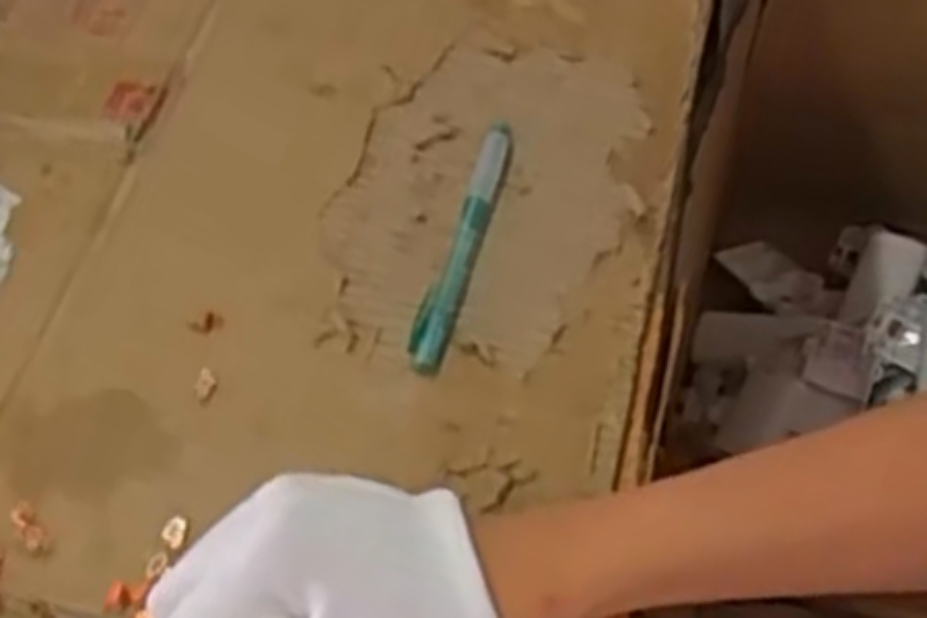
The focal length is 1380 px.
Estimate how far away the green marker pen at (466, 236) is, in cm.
56.8
